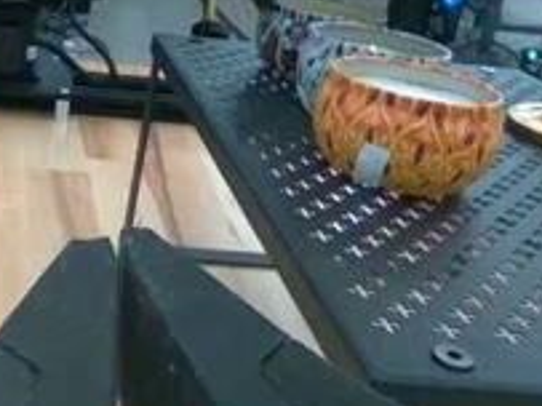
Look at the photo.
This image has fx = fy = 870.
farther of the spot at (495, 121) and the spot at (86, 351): the spot at (495, 121)
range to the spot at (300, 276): 24.9 cm
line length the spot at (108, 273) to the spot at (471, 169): 24.9 cm
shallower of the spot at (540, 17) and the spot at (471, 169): the spot at (471, 169)
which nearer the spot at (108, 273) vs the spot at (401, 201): the spot at (108, 273)
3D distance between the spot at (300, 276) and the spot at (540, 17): 425.1 cm
